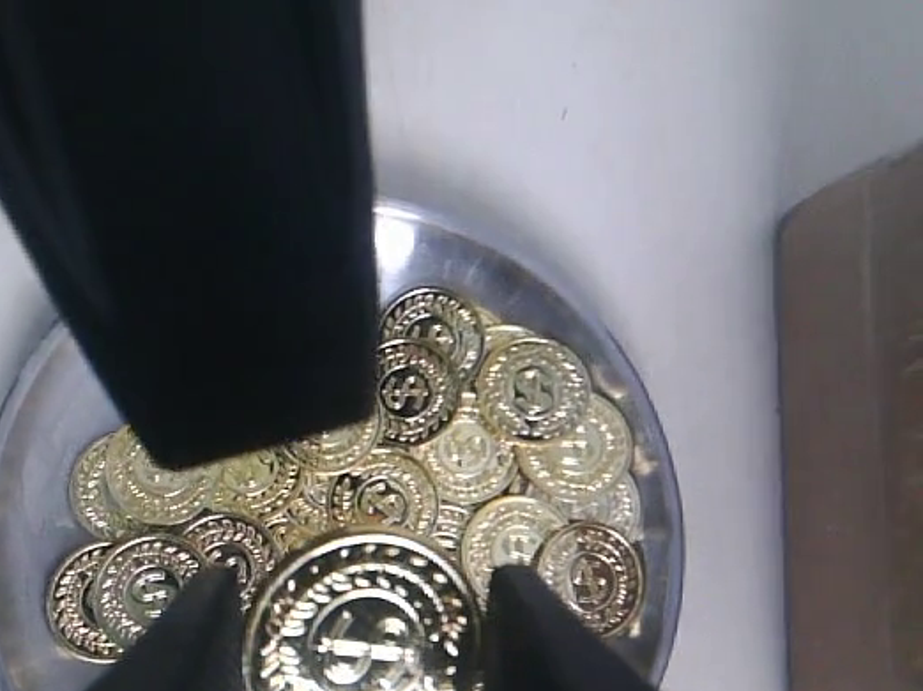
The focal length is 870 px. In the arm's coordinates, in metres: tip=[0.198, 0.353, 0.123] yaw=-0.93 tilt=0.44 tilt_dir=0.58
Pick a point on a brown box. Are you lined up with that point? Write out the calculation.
Brown box: at (853, 513)
Spot straight below the gripper: (365, 632)
Gap right in the image ≈ 0.137 m
Gap up in the image ≈ 0.014 m
Image right, in the arm's axes = (cos(yaw), sin(yaw)) = (cos(-0.93), sin(-0.93)) = (0.598, -0.802)
Image up, in the arm's axes = (-sin(yaw), cos(yaw)) = (0.802, 0.598)
Move = gap right × image right + gap up × image up = 0.137 × (0.598, -0.802) + 0.014 × (0.802, 0.598) = (0.093, -0.102) m
Target = tip + move = (0.198, 0.353) + (0.093, -0.102) = (0.291, 0.251) m
Distance to move = √(0.093² + (-0.102)²) = 0.138 m
Lined up (within 0.02 m)? 0.138 ≥ 0.02, so no
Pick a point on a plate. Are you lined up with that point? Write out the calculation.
Plate: at (7, 531)
Spot straight below the gripper: (365, 632)
Gap right in the image ≈ -0.092 m
Gap up in the image ≈ 0.002 m
Image right, in the arm's axes = (cos(yaw), sin(yaw)) = (cos(-0.93), sin(-0.93)) = (0.598, -0.802)
Image up, in the arm's axes = (-sin(yaw), cos(yaw)) = (0.802, 0.598)
Move = gap right × image right + gap up × image up = -0.092 × (0.598, -0.802) + 0.002 × (0.802, 0.598) = (-0.053, 0.075) m
Target = tip + move = (0.198, 0.353) + (-0.053, 0.075) = (0.145, 0.428) m
Distance to move = √((-0.053)² + 0.075²) = 0.092 m
Lined up (within 0.02 m)? 0.092 ≥ 0.02, so no
